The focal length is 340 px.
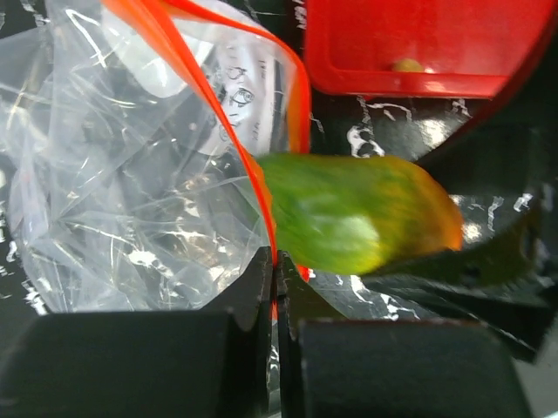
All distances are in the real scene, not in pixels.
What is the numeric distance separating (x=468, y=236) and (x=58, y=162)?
14.34 inches

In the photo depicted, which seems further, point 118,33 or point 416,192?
point 118,33

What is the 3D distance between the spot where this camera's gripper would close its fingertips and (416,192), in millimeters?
71

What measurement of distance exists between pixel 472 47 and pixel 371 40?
8.8cm

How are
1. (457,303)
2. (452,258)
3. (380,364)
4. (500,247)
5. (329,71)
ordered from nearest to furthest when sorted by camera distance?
(380,364) → (500,247) → (452,258) → (457,303) → (329,71)

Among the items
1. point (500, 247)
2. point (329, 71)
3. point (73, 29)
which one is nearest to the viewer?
point (500, 247)

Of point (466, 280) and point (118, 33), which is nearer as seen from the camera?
point (466, 280)

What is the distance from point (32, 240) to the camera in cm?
28.1

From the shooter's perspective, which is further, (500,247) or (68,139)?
(68,139)

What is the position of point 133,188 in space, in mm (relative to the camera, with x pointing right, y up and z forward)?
(-121, 20, 280)

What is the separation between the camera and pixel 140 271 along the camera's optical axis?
0.285 m

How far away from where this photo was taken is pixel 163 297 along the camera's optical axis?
287 mm

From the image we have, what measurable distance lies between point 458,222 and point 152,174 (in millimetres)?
226

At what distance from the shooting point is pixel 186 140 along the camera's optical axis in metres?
0.274

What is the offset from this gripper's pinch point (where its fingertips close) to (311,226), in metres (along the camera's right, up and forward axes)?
(0.016, 0.013, 0.004)

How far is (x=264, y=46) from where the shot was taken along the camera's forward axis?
0.265 metres

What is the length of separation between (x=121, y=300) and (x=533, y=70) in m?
0.305

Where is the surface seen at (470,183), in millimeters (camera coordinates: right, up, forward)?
(97, 15, 172)

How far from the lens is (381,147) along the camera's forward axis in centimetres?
29.7

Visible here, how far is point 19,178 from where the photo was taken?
270 millimetres

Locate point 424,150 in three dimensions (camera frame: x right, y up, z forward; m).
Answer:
(0.128, 0.055, 0.301)

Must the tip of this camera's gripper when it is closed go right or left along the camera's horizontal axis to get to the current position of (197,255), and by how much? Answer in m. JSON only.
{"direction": "left", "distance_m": 0.067}

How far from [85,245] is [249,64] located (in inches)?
7.91

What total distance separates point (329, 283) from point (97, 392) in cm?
29.5

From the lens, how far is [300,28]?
0.273 metres

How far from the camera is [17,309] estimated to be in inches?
11.58

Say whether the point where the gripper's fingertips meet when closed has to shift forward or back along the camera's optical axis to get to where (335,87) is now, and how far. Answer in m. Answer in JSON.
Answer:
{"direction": "forward", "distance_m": 0.059}
